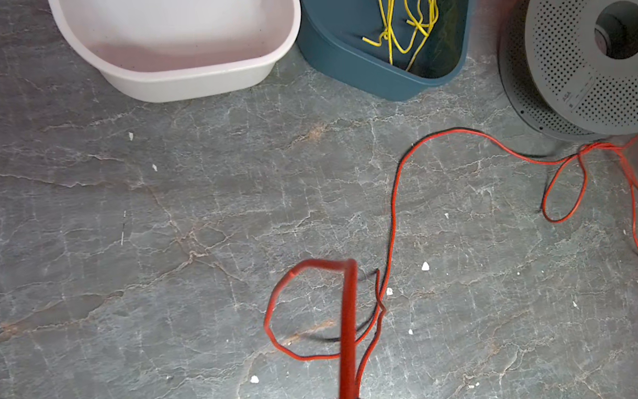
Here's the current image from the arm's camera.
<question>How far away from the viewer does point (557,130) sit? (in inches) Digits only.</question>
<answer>16</answer>
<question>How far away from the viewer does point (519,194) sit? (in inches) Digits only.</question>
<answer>16</answer>
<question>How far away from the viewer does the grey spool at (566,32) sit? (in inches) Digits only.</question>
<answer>15</answer>
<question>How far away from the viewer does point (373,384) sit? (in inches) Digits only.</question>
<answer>13</answer>
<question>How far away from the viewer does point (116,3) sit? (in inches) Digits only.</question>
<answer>12</answer>
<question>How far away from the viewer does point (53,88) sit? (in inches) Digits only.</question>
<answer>11</answer>
